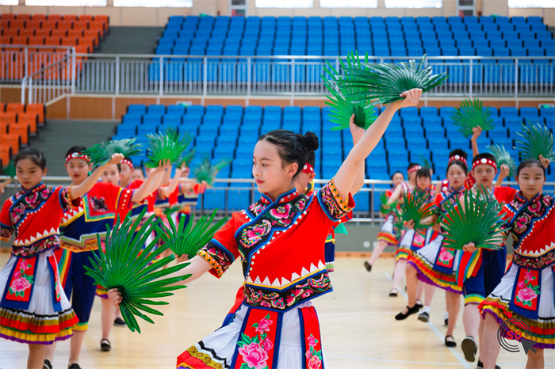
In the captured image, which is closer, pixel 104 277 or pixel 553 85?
pixel 104 277

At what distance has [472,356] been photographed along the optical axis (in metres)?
3.80

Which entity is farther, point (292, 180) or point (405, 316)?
point (405, 316)

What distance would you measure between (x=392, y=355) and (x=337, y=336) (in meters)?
0.70

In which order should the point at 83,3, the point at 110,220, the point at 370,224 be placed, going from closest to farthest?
1. the point at 110,220
2. the point at 370,224
3. the point at 83,3

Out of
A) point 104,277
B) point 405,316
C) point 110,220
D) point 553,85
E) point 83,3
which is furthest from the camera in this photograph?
point 83,3

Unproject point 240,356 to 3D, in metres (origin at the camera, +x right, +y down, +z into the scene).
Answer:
(-0.13, 0.60, 1.88)

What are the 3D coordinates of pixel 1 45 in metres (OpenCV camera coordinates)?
(-7.23, -3.64, 14.20)

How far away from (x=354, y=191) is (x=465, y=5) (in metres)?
17.5

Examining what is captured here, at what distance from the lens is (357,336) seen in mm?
5156

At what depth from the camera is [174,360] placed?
4309 mm

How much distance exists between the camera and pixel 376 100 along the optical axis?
79.7 inches

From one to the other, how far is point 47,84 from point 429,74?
567 inches

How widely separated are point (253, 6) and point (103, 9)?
4808mm

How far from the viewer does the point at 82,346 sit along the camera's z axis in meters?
4.74

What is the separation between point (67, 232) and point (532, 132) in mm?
3792

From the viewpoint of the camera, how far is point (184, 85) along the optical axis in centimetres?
1409

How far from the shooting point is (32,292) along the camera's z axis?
3.43m

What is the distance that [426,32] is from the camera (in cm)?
1552

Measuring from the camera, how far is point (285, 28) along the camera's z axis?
15984 millimetres

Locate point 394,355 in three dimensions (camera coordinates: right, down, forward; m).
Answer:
(0.98, 1.44, 4.54)

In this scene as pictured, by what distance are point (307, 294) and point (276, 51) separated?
44.5 feet

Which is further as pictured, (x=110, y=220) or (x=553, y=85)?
(x=553, y=85)
